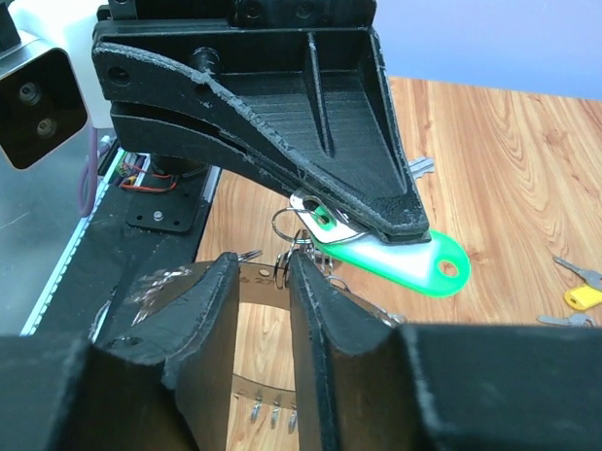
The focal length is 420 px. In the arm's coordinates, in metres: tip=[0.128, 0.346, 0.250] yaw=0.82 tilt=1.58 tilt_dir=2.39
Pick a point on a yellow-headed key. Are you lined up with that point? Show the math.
Yellow-headed key: at (583, 297)
Where the gripper would land, going straight down: (236, 430)
Offset right in the image ≈ 0.335 m
Offset up in the image ≈ 0.121 m
Image right, in the arm's axes = (cos(yaw), sin(yaw)) = (cos(0.82), sin(0.82)) = (0.682, 0.731)
Image up, in the arm's axes = (-sin(yaw), cos(yaw)) = (-0.731, 0.682)
Move = offset right × image right + offset up × image up = 0.335 × (0.682, 0.731) + 0.121 × (-0.731, 0.682) = (0.140, 0.327) m
New position = tip + move = (0.128, 0.346) + (0.140, 0.327) = (0.268, 0.673) m
Length of the move = √(0.140² + 0.327²) = 0.356 m
Lined up (within 0.02 m)? 0.356 ≥ 0.02, so no
